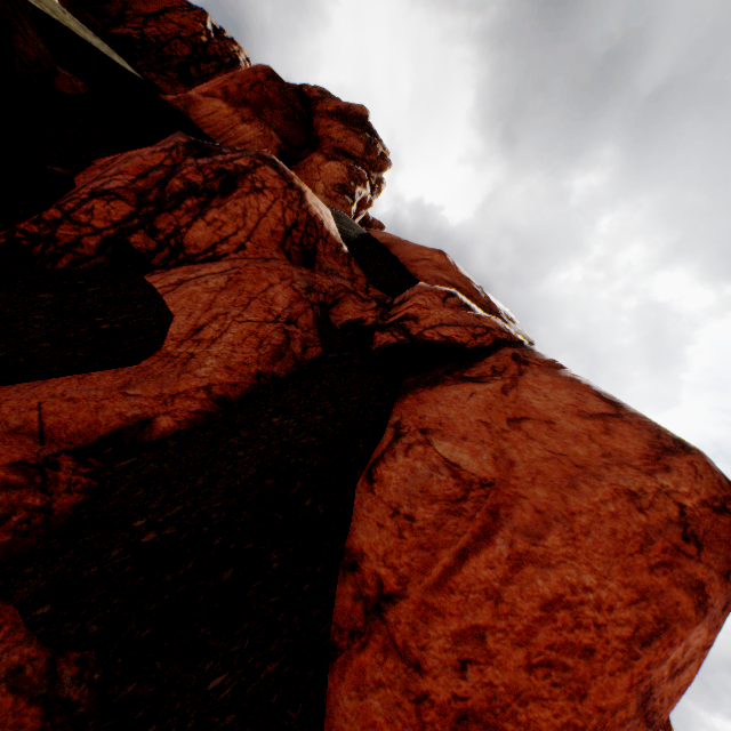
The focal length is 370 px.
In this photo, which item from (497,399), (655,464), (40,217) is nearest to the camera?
(655,464)

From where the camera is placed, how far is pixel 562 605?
3.06m

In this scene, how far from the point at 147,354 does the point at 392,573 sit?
3.96 m

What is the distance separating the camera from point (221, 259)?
6.28 metres

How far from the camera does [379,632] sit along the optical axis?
10.6 ft

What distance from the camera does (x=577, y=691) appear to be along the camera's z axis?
9.50 ft

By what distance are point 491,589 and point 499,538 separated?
43 centimetres

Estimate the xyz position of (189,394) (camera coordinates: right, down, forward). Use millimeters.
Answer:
(-2114, 349, 4379)

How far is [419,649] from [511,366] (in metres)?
3.66

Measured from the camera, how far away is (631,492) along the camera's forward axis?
3.52 meters

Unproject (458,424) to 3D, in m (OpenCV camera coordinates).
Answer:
(1.16, 0.73, 4.55)

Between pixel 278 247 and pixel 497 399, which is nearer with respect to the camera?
pixel 497 399

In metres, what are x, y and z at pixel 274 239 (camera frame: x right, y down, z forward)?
(-1.69, -2.36, 6.82)

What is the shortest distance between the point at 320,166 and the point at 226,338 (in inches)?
661

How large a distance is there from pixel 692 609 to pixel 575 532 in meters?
1.17

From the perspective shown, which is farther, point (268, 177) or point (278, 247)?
point (268, 177)

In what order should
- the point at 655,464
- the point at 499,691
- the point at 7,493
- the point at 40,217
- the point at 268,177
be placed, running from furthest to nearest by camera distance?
the point at 268,177
the point at 40,217
the point at 655,464
the point at 7,493
the point at 499,691

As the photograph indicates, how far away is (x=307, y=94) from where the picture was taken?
21703 millimetres

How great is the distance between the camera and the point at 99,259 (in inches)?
232

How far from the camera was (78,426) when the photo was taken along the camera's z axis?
3.84 meters

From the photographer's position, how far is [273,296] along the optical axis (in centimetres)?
571

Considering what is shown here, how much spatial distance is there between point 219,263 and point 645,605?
690cm
